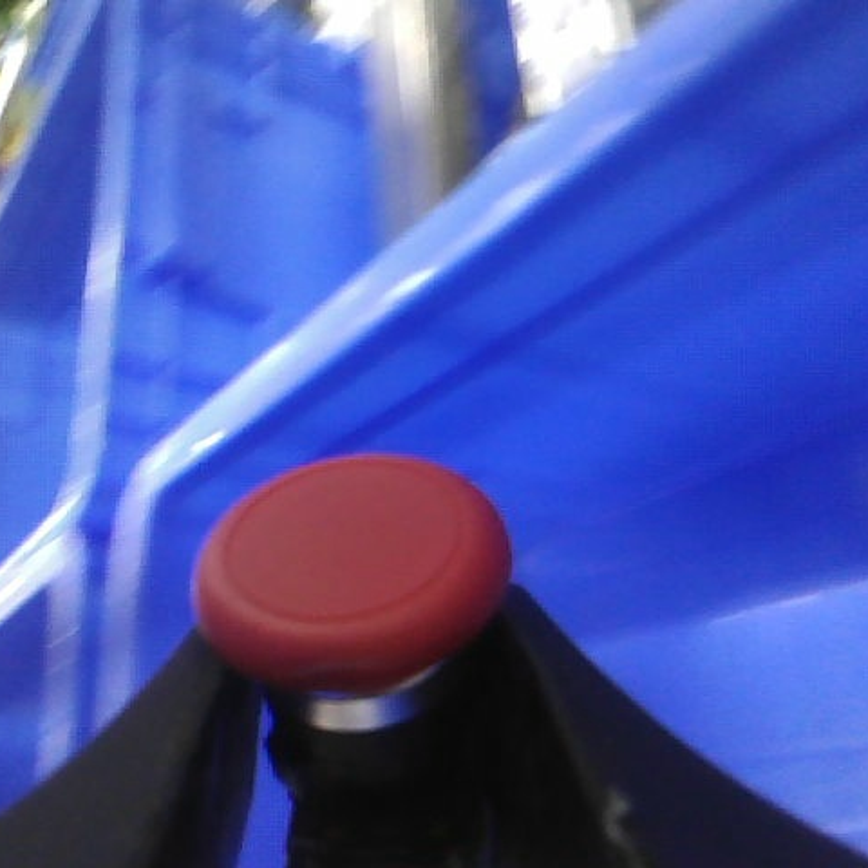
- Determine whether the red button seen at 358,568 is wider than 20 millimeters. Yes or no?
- yes
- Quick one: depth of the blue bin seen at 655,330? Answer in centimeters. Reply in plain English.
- The camera is separated from the blue bin seen at 655,330 by 20 centimeters.
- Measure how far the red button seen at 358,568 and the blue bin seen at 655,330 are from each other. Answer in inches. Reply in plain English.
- The Euclidean distance from the red button seen at 358,568 to the blue bin seen at 655,330 measures 5 inches.
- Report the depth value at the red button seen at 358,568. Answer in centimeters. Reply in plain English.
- In this image, the depth of the red button seen at 358,568 is roughly 9 centimeters.
